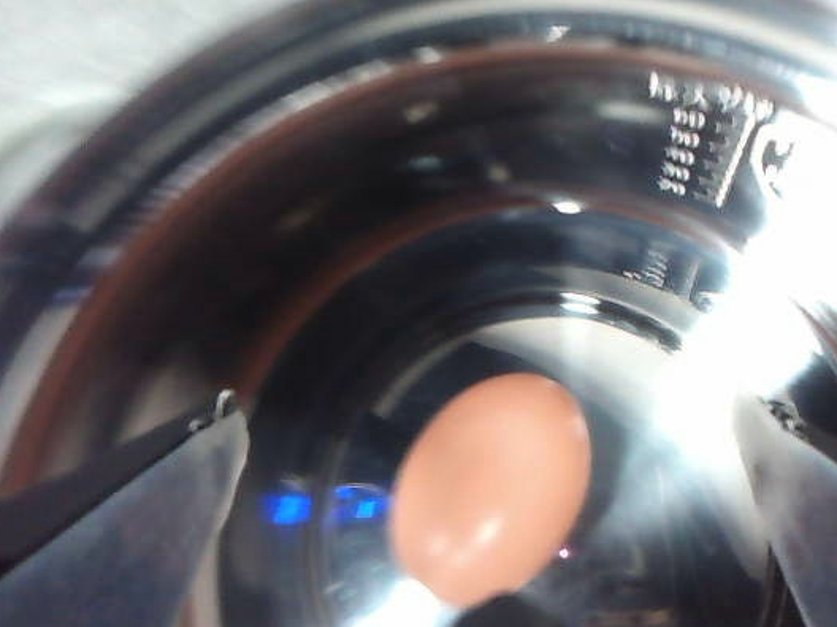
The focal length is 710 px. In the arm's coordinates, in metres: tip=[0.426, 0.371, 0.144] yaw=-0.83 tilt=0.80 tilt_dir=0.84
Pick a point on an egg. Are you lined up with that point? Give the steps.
Egg: at (492, 488)
Where the gripper would land if it went straight down: (506, 445)
Error right in the picture ≈ -0.003 m
Error up in the picture ≈ -0.009 m
Picture right, in the arm's axes = (cos(yaw), sin(yaw)) = (cos(-0.83), sin(-0.83)) = (0.675, -0.738)
Picture up, in the arm's axes = (-sin(yaw), cos(yaw)) = (0.738, 0.675)
Move = error right * picture right + error up * picture up = -0.003 * (0.675, -0.738) + (-0.009) * (0.738, 0.675) = (-0.009, -0.004) m
Target = tip + move = (0.426, 0.371) + (-0.009, -0.004) = (0.417, 0.367) m
Distance to move = sqrt((-0.009)^2 + (-0.004)^2) = 0.010 m
Lined up (within 0.02 m)? 0.010 < 0.02, so yes
